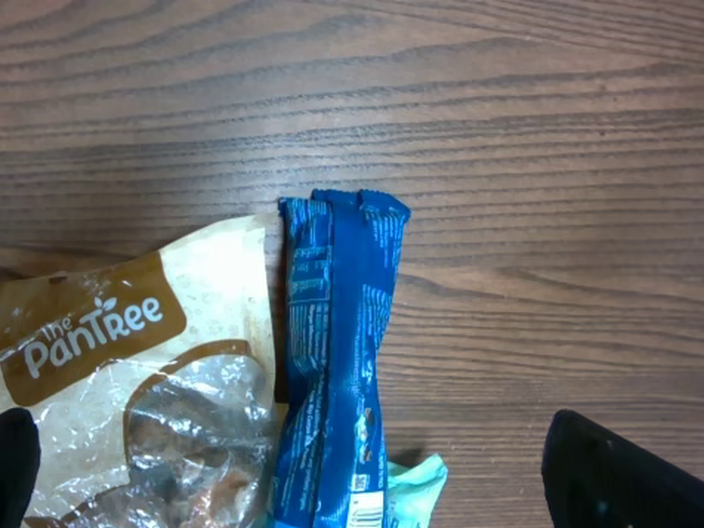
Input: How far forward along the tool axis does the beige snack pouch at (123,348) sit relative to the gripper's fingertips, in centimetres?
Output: 8.2 centimetres
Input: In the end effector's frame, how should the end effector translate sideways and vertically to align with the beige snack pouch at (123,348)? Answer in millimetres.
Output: left by 62 millimetres and down by 37 millimetres
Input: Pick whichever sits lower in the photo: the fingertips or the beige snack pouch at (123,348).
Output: the fingertips
